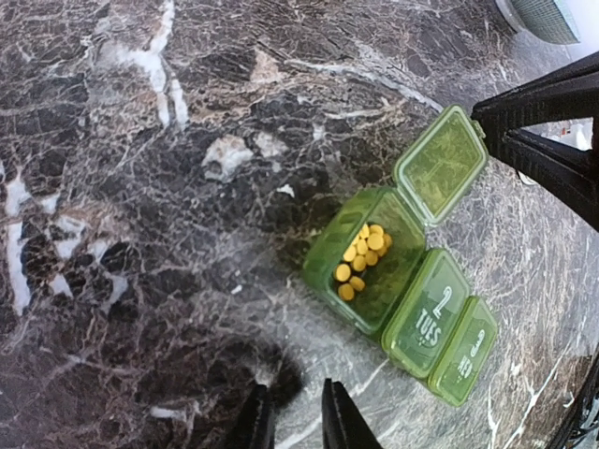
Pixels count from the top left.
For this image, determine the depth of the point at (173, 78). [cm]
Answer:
Close to 9 cm.
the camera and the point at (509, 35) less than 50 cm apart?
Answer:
yes
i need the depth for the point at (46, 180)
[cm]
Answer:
Roughly 7 cm.
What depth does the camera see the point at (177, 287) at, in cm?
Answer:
Depth: 9 cm.
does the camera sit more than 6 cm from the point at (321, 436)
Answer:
yes
